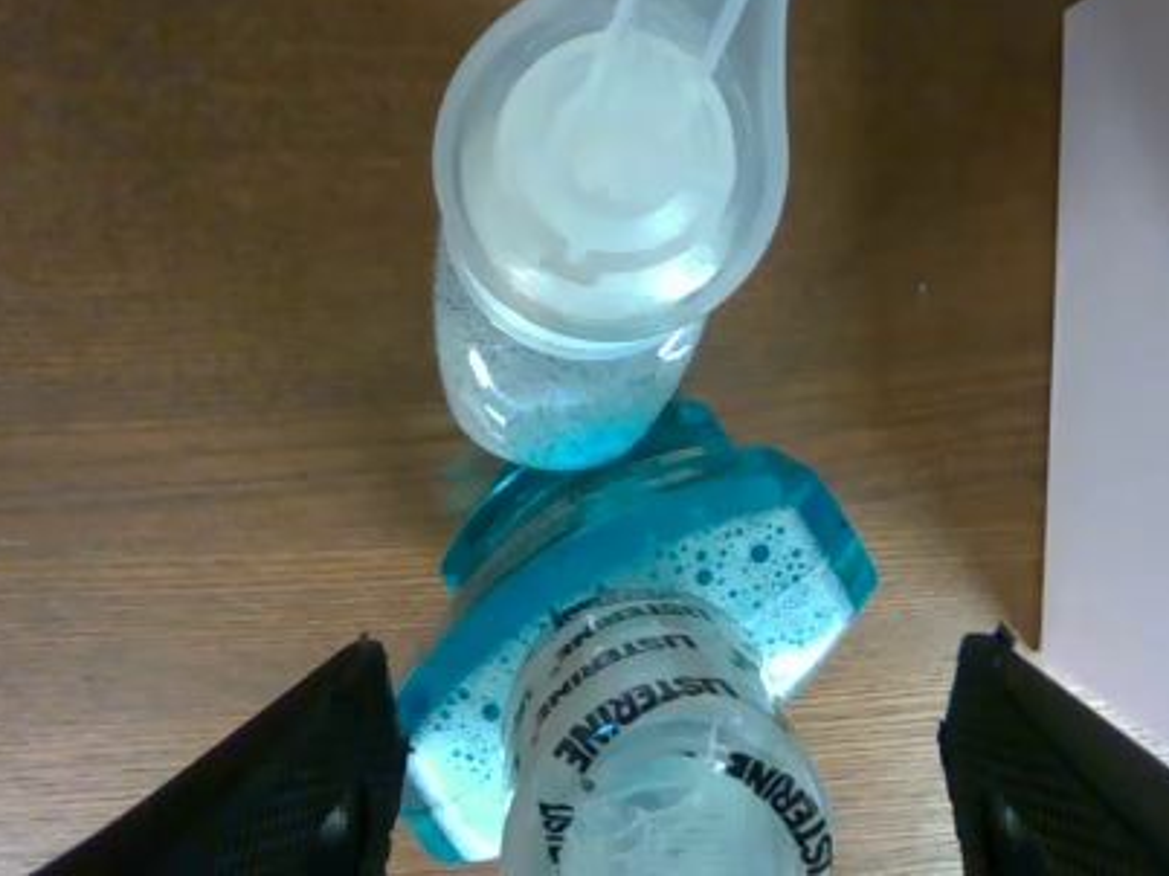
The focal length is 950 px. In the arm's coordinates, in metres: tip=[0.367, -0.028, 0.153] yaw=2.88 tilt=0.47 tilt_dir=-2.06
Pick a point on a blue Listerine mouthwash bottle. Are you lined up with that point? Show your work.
Blue Listerine mouthwash bottle: pixel (662, 575)
Where the gripper would land: (672, 689)
Gap right in the picture ≈ 0.002 m
Gap up in the picture ≈ 0.005 m
Picture right, in the arm's axes = (cos(yaw), sin(yaw)) = (cos(2.88), sin(2.88)) = (-0.966, 0.259)
Picture up, in the arm's axes = (-sin(yaw), cos(yaw)) = (-0.259, -0.966)
Move = gap right × picture right + gap up × picture up = 0.002 × (-0.966, 0.259) + 0.005 × (-0.259, -0.966) = (-0.003, -0.004) m
Target = tip + move = (0.367, -0.028) + (-0.003, -0.004) = (0.364, -0.032) m
Distance to move = √((-0.003)² + (-0.004)²) = 0.005 m
Lined up (within 0.02 m)? 0.005 < 0.02, so yes
